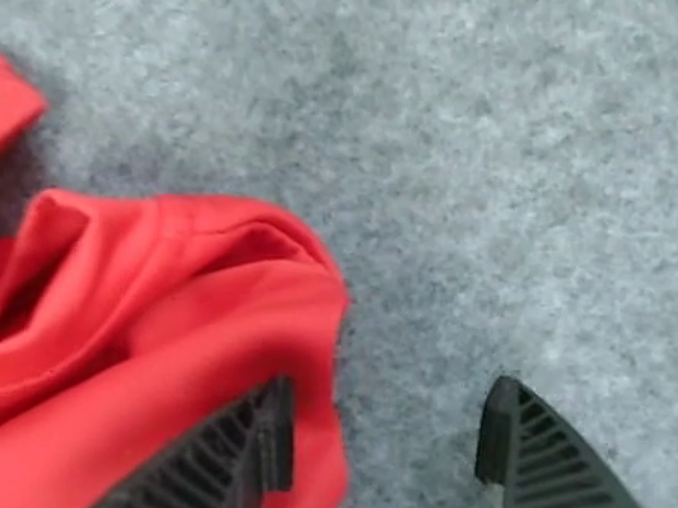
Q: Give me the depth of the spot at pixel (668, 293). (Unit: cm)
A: Approximately 14.6 centimetres.
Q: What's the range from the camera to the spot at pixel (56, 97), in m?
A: That's 0.205 metres.
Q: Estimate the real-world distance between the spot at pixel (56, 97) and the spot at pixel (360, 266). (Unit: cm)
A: About 10.7 centimetres.
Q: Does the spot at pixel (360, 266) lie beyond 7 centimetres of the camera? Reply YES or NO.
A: YES
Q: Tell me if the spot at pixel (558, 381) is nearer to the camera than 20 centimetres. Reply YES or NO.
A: YES
